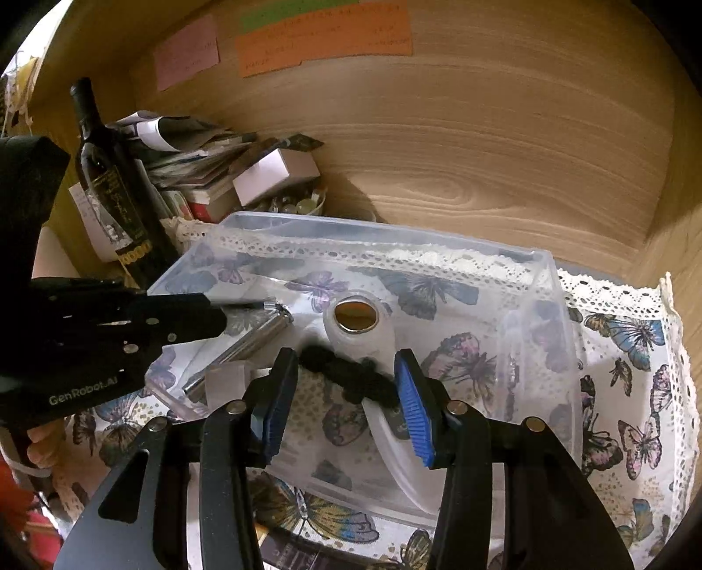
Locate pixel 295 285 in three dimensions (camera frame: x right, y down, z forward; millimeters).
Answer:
(-45, -5, 252)

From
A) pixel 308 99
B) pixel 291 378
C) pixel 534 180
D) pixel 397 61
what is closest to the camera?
pixel 291 378

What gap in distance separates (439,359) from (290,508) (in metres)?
0.14

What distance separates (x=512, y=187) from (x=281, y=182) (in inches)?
9.51

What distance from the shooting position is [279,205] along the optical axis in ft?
0.89

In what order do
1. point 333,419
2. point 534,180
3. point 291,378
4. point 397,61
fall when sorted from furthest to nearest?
1. point 534,180
2. point 397,61
3. point 333,419
4. point 291,378

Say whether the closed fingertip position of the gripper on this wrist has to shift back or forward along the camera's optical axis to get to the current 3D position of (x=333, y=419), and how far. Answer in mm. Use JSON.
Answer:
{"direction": "forward", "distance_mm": 28}

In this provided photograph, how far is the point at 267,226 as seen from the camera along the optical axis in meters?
0.22

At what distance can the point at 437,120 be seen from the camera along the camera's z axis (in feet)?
0.72

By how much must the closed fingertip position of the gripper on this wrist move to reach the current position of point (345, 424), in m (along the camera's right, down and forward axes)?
(0.000, 0.046, 0.025)

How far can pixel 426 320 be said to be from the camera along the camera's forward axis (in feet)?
0.68

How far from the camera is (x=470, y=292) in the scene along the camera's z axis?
0.22 metres

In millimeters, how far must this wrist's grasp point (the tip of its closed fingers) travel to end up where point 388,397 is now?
35

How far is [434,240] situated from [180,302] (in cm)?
16.3

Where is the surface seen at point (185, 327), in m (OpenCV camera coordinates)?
(-0.083, 0.019, 0.125)

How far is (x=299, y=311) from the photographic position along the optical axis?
0.744ft

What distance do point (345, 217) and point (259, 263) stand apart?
0.13 metres

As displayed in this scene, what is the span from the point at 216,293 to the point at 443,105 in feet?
0.96

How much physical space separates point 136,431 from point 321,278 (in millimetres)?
220

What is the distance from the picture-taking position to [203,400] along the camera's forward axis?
0.16 metres

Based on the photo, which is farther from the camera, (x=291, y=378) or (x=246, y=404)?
(x=291, y=378)

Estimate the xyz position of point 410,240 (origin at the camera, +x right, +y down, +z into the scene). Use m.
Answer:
(0.045, -0.035, 0.180)

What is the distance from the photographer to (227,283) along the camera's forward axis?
0.26 m

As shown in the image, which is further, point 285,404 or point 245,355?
point 245,355

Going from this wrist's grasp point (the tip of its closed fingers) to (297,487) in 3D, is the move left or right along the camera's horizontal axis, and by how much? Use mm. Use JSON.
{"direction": "left", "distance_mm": 28}

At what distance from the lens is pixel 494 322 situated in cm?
19.4

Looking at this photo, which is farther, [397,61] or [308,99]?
[308,99]
